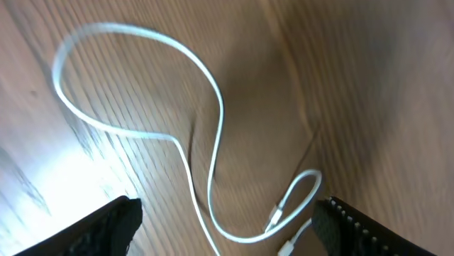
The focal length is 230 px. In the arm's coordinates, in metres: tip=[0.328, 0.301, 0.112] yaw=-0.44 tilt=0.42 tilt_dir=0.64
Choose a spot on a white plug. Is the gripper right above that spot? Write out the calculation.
White plug: pixel (277, 212)
Where the gripper would land: (201, 153)
Gap right in the picture ≈ 0.078 m
Gap up in the picture ≈ -0.064 m
Picture right, in the arm's axes = (cos(yaw), sin(yaw)) = (cos(-0.44), sin(-0.44)) = (0.905, -0.426)
Picture up, in the arm's axes = (-sin(yaw), cos(yaw)) = (0.426, 0.905)
Move = gap right × picture right + gap up × picture up = 0.078 × (0.905, -0.426) + (-0.064) × (0.426, 0.905) = (0.043, -0.091) m
Target = tip + move = (0.328, 0.301) + (0.043, -0.091) = (0.371, 0.210) m
Distance to move = √(0.043² + (-0.091)²) = 0.101 m
Lined up (within 0.02 m)? 0.101 ≥ 0.02, so no
